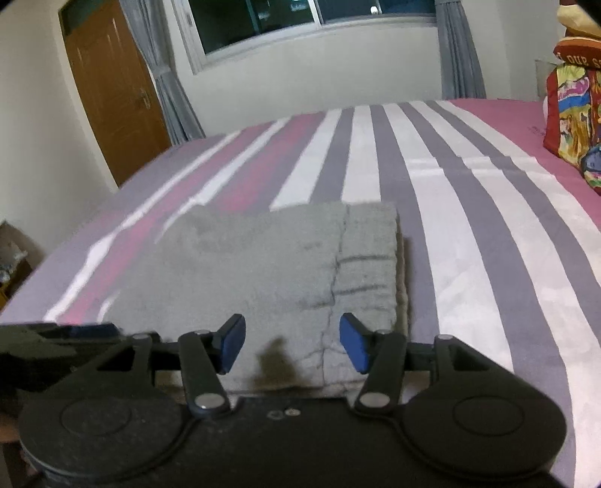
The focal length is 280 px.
Prompt: Guess how far the point at (458, 145) is from the lens. Use a full sentence.
Response: Looking through the camera, the point at (458, 145) is about 46.8 cm away.

Prompt: How far does the point at (394, 74) lie from the point of view of this shot? Tell me briefly.
Response: The scene depth at the point at (394, 74) is 139.1 cm.

Prompt: Quick sanity check: the point at (368, 249) more than 9 cm out from the camera?
Response: Yes.

Prompt: Camera-to-point at (354, 34) range? Use a full sentence.
Response: The point at (354, 34) has a depth from the camera of 128.8 cm.

Prompt: If I'm looking through this camera, how far away is the point at (526, 158)? Use a full sentence.
Response: The camera is separated from the point at (526, 158) by 37.2 cm.

Prompt: i need the depth for the point at (485, 169)
Use a full sentence.
Response: Looking through the camera, the point at (485, 169) is about 36.6 cm away.

Prompt: How far off is the point at (136, 351) from whoever took this picture? Use a full sentence.
Response: Looking through the camera, the point at (136, 351) is about 7.7 cm away.

Prompt: Can you measure the point at (136, 351) to the point at (526, 158)? Use a full sentence.
Response: In the real scene, the point at (136, 351) and the point at (526, 158) are separated by 61.5 cm, point to point.

